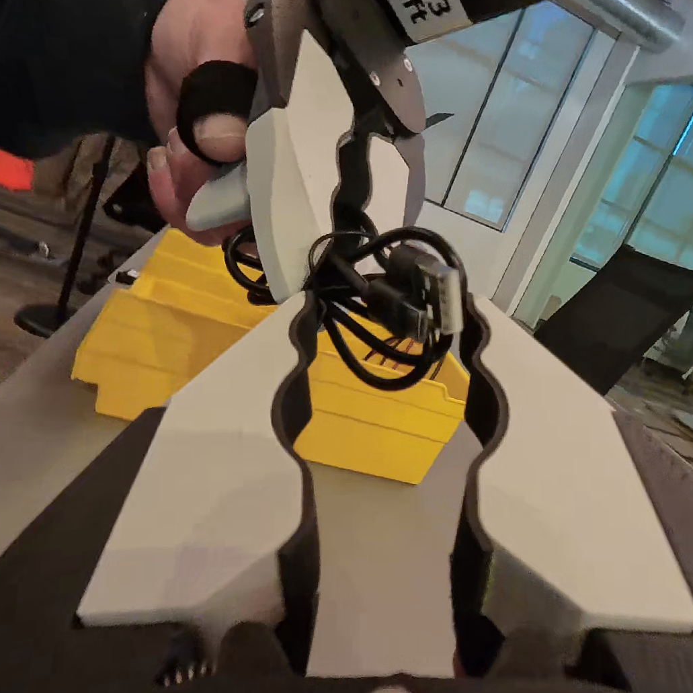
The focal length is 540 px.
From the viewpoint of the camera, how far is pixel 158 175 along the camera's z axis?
240mm

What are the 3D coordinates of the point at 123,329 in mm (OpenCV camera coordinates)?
(-147, -11, 377)

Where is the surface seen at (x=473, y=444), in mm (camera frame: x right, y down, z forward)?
(147, 112, 598)

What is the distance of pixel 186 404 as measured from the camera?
96 millimetres

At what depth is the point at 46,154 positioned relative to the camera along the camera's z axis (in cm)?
29.0

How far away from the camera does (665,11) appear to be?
4.20 m

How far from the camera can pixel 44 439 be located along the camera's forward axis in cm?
36.5

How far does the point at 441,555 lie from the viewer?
396mm

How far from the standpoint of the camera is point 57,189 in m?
2.45

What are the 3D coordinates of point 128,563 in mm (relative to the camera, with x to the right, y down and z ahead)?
(-27, 27, 69)

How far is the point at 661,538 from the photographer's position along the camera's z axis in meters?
0.07

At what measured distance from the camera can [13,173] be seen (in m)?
3.16
